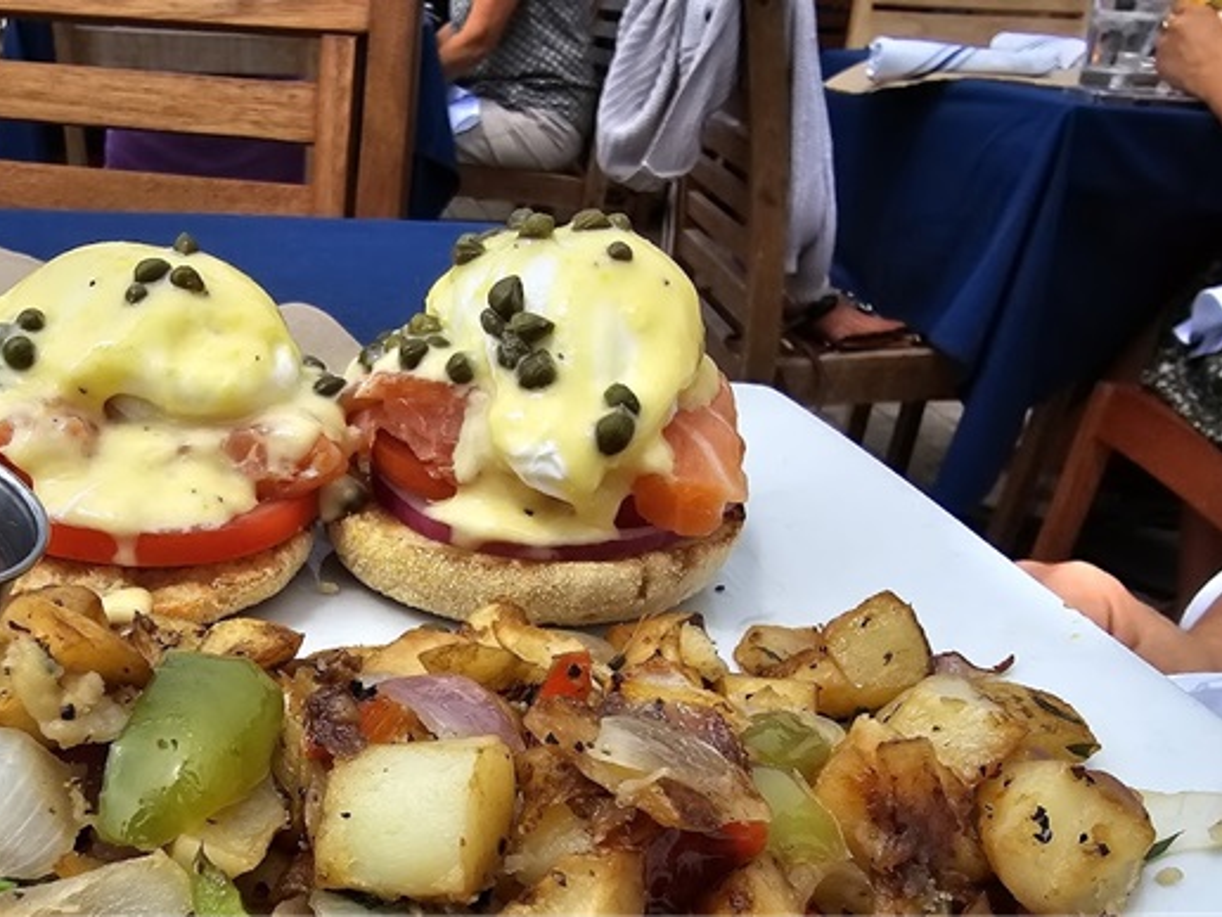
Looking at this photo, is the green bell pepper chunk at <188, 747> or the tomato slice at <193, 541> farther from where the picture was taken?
the tomato slice
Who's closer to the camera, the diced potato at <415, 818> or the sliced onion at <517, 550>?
the diced potato
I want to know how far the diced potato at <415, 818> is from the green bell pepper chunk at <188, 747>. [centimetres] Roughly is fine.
4 cm
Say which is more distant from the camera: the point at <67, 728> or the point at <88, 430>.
the point at <88, 430>
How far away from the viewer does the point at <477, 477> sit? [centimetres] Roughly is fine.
38 cm
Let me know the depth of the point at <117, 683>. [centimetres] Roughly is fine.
29 cm
